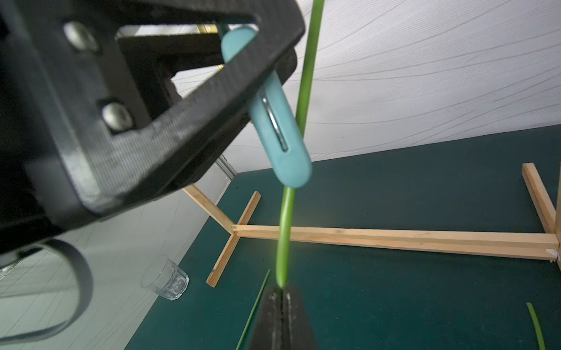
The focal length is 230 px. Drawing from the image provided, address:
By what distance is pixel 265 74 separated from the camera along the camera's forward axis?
78 millimetres

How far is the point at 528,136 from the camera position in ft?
1.389

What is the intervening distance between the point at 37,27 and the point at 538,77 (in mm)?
594

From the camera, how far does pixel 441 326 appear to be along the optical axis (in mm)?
305

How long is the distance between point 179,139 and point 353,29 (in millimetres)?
501

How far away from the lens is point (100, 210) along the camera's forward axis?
61mm

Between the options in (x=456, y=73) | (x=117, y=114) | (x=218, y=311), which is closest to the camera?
(x=117, y=114)

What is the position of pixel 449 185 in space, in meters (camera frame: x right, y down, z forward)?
(0.317, 0.017, 0.437)

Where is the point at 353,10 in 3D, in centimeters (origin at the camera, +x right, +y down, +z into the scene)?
(13.9, -29.2, 43.4)

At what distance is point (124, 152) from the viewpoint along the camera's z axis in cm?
6.0

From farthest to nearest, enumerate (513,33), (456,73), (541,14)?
1. (456,73)
2. (513,33)
3. (541,14)

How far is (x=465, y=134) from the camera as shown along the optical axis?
1.602 ft

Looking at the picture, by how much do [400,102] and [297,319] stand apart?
542 mm

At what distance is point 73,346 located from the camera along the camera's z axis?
0.561 m

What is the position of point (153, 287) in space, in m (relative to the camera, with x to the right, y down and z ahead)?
(-0.319, 0.265, 0.569)

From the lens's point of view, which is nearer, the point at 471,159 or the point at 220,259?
the point at 471,159

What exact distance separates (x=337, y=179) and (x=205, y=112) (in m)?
0.569

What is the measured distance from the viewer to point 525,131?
1.420ft

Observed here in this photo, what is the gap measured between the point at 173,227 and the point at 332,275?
565 mm

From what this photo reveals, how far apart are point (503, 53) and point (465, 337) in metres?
0.410

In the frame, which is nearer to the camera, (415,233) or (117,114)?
(117,114)

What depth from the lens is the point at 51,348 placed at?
0.533 meters

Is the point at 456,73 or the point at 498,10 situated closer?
the point at 498,10
